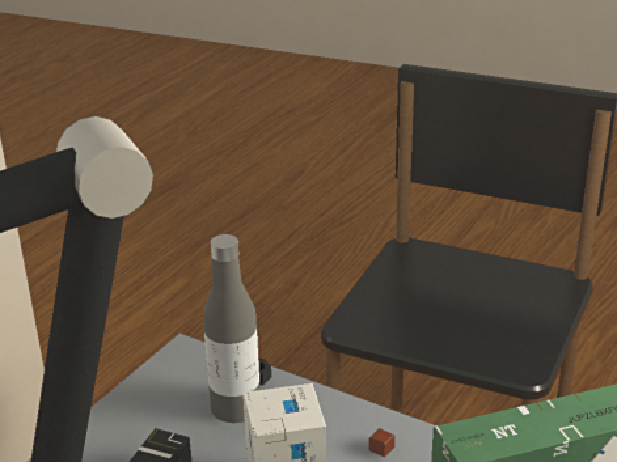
is the point at (313, 436) further away than 220cm from cam
A) Yes
B) No
Answer:
B
Calculate the distance from the point at (13, 422) to the block seen at (381, 443).
A) 25cm
B) 41cm
C) 15cm
D) 68cm
Answer:
D
Give me the depth of the block seen at (381, 443).
A) 120cm
B) 73cm
Answer:
A
Given 80cm, is the point at (8, 238) nearer the camera than that?
A) No
B) Yes
Answer:
A
What's the distance from my viewpoint to the point at (74, 182)?
A) 47cm
B) 117cm
C) 184cm
D) 75cm
Answer:
D
Give me the range from the camera to the point at (284, 405).
A) 110cm
B) 238cm
C) 514cm
D) 1112cm
Answer:
A
Which would the camera see as farther away: the point at (300, 340) or the point at (324, 408)?
A) the point at (300, 340)
B) the point at (324, 408)
Answer:
A
